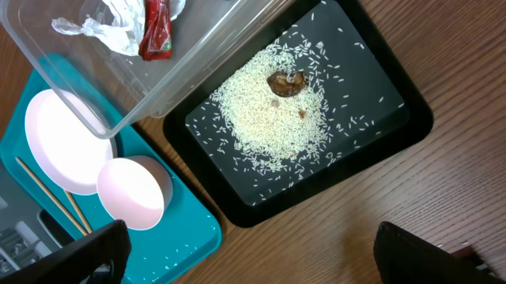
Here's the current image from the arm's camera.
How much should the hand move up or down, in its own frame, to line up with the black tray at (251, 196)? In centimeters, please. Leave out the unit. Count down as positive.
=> 15.9
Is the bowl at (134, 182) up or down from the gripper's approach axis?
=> down
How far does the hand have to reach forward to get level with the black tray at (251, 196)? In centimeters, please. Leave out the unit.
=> 23.7
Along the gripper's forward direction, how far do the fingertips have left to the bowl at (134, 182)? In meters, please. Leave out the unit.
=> 0.275
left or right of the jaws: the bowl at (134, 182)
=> left
